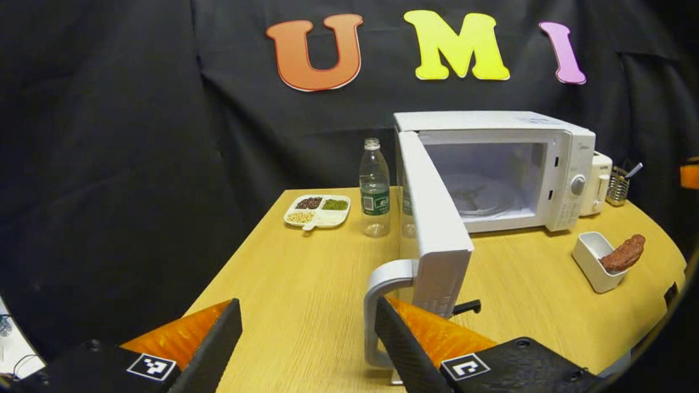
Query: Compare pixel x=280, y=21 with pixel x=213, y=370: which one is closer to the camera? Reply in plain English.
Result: Pixel x=213, y=370 is nearer the lens.
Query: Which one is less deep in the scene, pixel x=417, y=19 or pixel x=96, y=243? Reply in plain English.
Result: Pixel x=96, y=243 is closer.
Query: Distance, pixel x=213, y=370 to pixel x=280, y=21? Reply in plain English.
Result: 92.7 cm or so.
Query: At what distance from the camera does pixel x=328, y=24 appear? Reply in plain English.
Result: 67.8 cm.
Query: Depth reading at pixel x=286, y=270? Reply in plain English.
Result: 44.9 cm from the camera.
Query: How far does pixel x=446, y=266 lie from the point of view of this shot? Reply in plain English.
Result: Pixel x=446, y=266 sits about 13.2 cm away.
